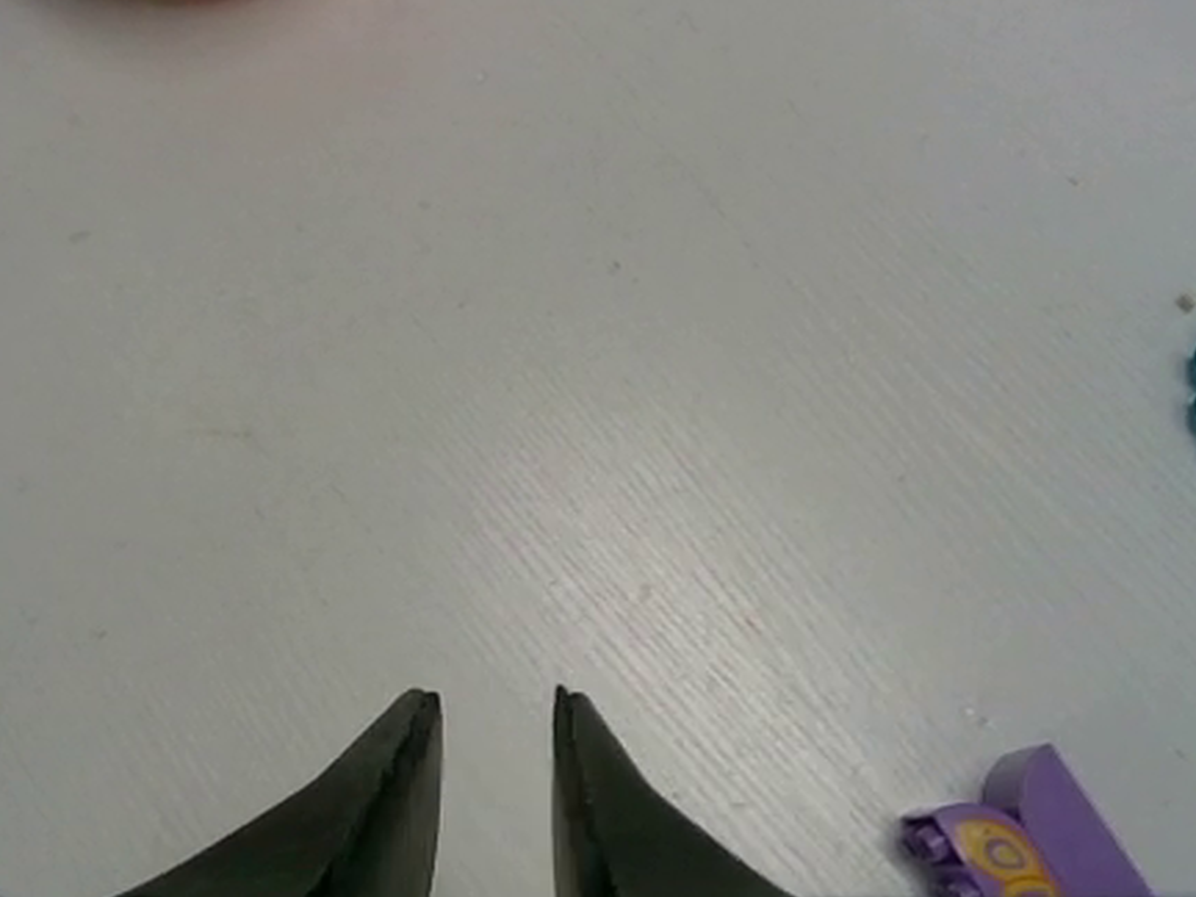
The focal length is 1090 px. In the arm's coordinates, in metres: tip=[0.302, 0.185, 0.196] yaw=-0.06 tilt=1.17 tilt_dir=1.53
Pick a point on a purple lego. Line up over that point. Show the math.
Purple lego: at (1022, 845)
Spot straight below the gripper: (543, 825)
Error right in the image ≈ 0.129 m
Error up in the image ≈ -0.008 m
Image right, in the arm's axes = (cos(yaw), sin(yaw)) = (cos(-0.06), sin(-0.06)) = (0.998, -0.060)
Image up, in the arm's axes = (-sin(yaw), cos(yaw)) = (0.060, 0.998)
Move = error right × image right + error up × image up = 0.129 × (0.998, -0.060) + (-0.008) × (0.060, 0.998) = (0.128, -0.016) m
Target = tip + move = (0.302, 0.185) + (0.128, -0.016) = (0.430, 0.169) m
Distance to move = √(0.128² + (-0.016)²) = 0.129 m
Lined up to begin with (within 0.02 m)? 0.129 ≥ 0.02, so no
